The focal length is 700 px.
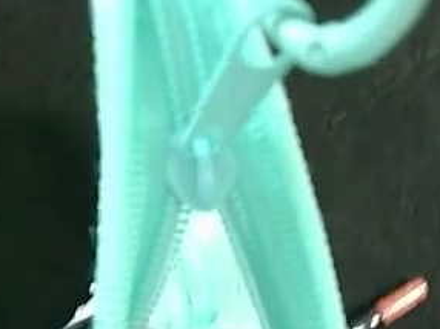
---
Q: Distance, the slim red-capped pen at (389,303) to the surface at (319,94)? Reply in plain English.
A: The slim red-capped pen at (389,303) and the surface at (319,94) sit about 10.5 cm from each other.
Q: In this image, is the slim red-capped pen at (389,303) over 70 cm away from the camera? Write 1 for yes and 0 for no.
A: 0
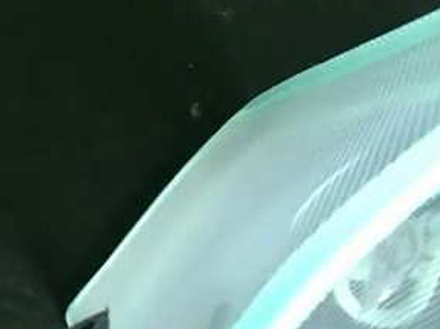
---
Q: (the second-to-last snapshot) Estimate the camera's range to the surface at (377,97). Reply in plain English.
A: From where the picture was taken, the surface at (377,97) is about 35.0 cm away.
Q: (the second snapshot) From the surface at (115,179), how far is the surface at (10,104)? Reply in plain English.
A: The direct distance between the surface at (115,179) and the surface at (10,104) works out to 5.2 cm.
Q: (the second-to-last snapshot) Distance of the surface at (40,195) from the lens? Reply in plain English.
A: The picture puts the surface at (40,195) at a depth of 32.4 cm.
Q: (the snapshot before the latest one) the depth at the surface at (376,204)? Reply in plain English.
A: In camera coordinates, the surface at (376,204) has a depth of 33.4 cm.
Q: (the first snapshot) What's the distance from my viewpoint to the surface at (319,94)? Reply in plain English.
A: Measured from the camera, the surface at (319,94) is 34.8 cm away.
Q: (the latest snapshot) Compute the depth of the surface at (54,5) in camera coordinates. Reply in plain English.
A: From the lens, the surface at (54,5) is about 28.3 cm away.
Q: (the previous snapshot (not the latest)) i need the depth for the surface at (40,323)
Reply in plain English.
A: The depth of the surface at (40,323) is 30.7 cm.
